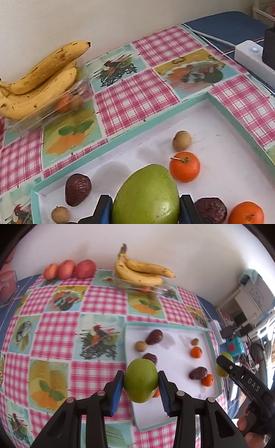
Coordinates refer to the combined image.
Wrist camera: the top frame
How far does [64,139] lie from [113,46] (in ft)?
0.862

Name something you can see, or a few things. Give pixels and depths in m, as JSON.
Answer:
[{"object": "tray", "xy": [238, 121], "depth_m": 0.230}]

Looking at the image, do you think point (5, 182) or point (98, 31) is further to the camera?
point (98, 31)

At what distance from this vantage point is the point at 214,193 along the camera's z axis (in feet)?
0.689

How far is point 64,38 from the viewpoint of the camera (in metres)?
0.433

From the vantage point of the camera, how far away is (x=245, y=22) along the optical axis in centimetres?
44.2

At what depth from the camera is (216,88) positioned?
0.306 meters

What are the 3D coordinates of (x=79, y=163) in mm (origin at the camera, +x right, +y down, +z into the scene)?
(-79, 67, 265)

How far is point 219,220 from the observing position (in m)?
0.167

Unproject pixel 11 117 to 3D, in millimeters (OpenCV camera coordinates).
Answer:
(-229, 1, 327)

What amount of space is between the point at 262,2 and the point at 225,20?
16.1 cm

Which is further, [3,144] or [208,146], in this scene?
[3,144]

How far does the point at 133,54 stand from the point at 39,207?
35.2 centimetres

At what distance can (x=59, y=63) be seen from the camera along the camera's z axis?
0.354 metres

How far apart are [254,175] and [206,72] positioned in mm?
192

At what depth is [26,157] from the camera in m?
0.333

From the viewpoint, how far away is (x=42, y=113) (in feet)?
1.094

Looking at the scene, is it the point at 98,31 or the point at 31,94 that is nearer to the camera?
the point at 31,94
